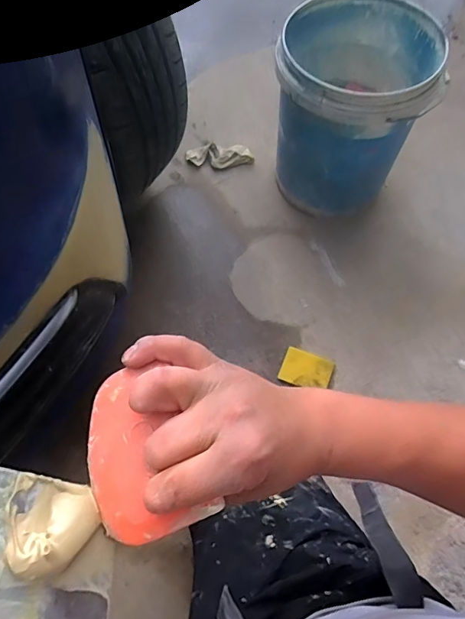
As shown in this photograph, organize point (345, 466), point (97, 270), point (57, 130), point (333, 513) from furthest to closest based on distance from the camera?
point (333, 513), point (97, 270), point (57, 130), point (345, 466)

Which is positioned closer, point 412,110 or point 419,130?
point 412,110

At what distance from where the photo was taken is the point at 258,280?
1.009 meters

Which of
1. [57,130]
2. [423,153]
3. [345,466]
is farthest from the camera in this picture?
[423,153]

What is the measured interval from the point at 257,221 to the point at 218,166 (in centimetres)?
19.1

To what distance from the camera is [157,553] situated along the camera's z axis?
0.819 metres

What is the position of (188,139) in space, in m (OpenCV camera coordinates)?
(-0.116, -0.450, 1.170)

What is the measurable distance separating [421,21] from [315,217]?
16.68 inches

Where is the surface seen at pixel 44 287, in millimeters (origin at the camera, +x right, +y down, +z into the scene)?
(-168, -20, 398)

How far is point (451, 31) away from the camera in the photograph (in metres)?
1.451

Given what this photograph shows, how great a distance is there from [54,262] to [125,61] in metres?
0.417

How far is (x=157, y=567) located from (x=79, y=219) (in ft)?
2.210

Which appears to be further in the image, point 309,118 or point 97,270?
point 309,118

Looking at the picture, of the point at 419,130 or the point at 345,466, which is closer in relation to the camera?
the point at 345,466

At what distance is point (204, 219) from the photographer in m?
1.078

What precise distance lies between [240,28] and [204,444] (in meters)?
1.463

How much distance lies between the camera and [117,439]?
27.4 centimetres

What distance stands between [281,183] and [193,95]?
40.8 centimetres

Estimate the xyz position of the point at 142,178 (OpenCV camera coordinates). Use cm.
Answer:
(-17.0, -24.8, 83.8)

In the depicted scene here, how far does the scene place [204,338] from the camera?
91.6cm

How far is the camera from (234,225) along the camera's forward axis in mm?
1069

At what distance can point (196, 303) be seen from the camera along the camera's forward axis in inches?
37.95

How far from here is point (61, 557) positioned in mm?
237
